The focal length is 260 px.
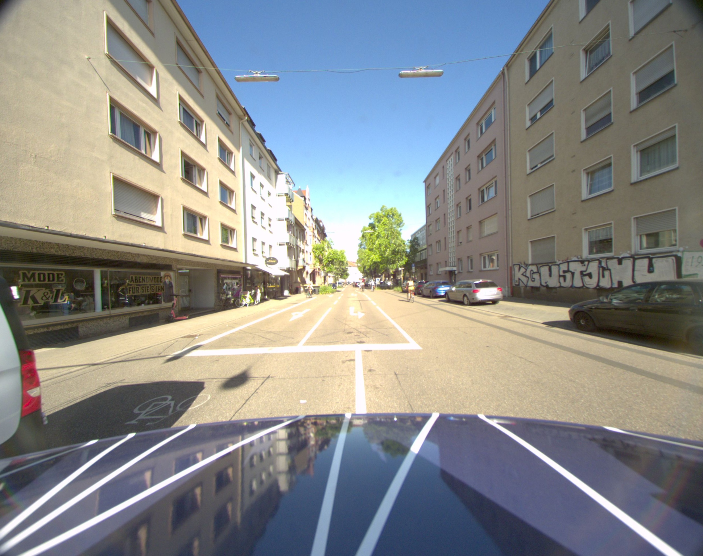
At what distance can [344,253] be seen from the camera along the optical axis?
37084 millimetres

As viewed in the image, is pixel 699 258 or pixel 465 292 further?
pixel 465 292

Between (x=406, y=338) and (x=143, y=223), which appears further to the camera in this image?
(x=143, y=223)

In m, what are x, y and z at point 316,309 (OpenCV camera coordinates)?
(-2.17, 1.97, 15.86)

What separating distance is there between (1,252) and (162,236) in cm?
542

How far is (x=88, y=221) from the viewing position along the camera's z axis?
8.13 meters

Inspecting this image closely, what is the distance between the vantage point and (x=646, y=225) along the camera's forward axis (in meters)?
9.78

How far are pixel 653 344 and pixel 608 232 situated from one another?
23.9 ft

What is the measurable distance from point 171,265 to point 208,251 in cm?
330

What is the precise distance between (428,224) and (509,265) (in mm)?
20274

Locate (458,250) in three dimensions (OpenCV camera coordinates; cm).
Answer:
(1088, -282, 2674)

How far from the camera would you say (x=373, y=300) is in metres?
21.7

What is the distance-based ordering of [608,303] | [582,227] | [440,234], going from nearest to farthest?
[608,303] < [582,227] < [440,234]

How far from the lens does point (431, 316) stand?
11.8 meters

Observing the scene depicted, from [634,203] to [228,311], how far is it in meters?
19.9

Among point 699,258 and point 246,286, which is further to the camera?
point 246,286

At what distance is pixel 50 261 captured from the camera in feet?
23.1

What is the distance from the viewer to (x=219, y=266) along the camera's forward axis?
16167mm

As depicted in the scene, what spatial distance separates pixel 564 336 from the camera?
24.3ft

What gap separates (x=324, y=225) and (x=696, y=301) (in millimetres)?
76714

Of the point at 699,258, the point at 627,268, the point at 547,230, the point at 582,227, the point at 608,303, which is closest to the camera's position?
the point at 608,303

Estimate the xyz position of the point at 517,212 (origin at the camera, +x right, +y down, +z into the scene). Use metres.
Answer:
(10.79, -4.24, 17.11)

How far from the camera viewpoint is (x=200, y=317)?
1354 centimetres
